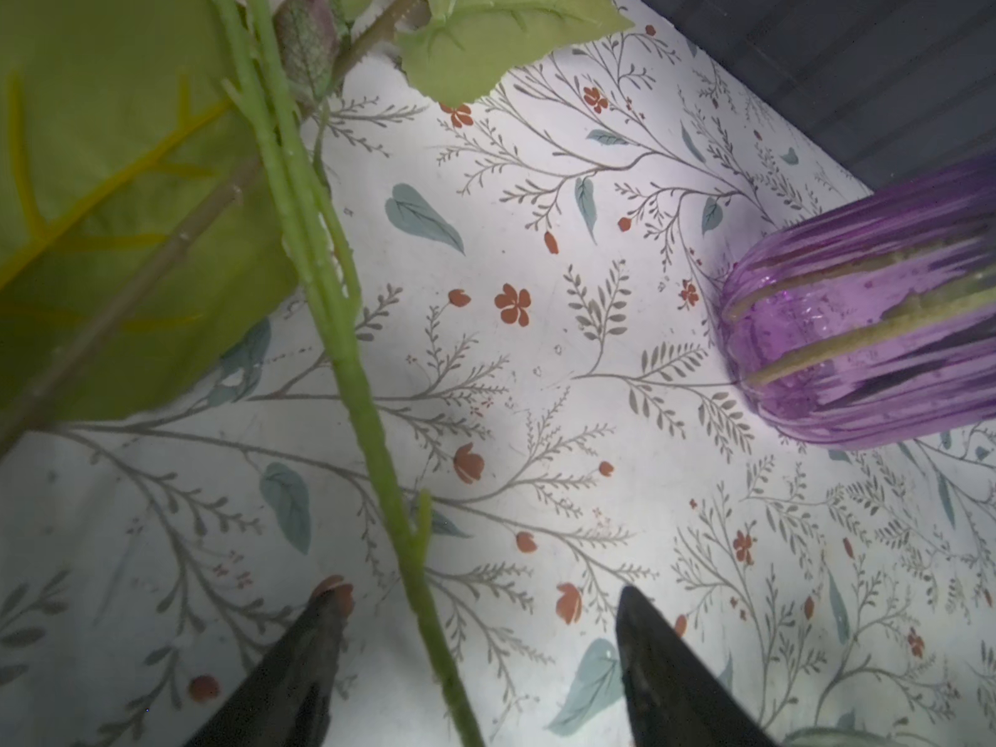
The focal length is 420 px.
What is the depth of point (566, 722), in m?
0.131
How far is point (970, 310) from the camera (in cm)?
14.9
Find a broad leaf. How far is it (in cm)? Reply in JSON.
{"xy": [59, 131], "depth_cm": 8.9}
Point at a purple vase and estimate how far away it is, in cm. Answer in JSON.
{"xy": [899, 317], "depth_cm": 16.0}
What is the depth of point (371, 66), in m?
0.163
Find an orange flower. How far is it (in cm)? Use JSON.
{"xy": [511, 301], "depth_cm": 16.4}
